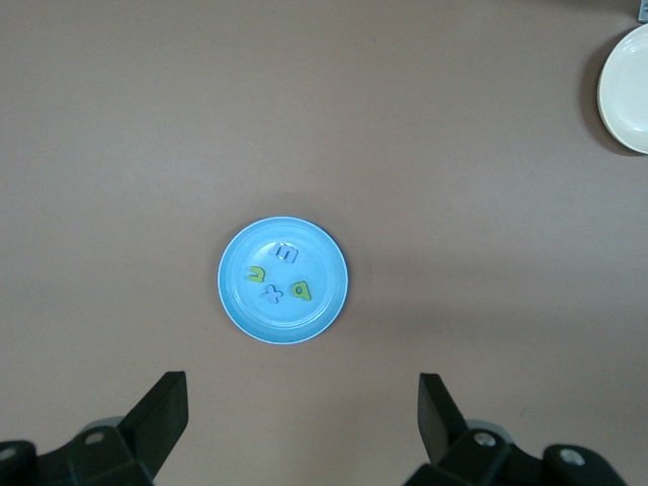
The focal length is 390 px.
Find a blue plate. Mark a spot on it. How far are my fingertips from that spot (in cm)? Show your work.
Where the fingertips would meet: pixel (302, 395), depth ≈ 16.4 cm
Blue plate: pixel (281, 270), depth ≈ 62.0 cm
Forward = object depth − fingertip depth = 62.0 − 16.4 = 45.6 cm
Right of the fingertips ≈ -6.1 cm
Down from the fingertips ≈ -2.5 cm
Distance = √(forward² + right² + down²) = √(45.6² + (-6.1)² + (-2.5)²) = 46.1 cm
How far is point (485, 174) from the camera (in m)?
0.627
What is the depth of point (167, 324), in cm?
62.7
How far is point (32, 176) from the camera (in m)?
0.599
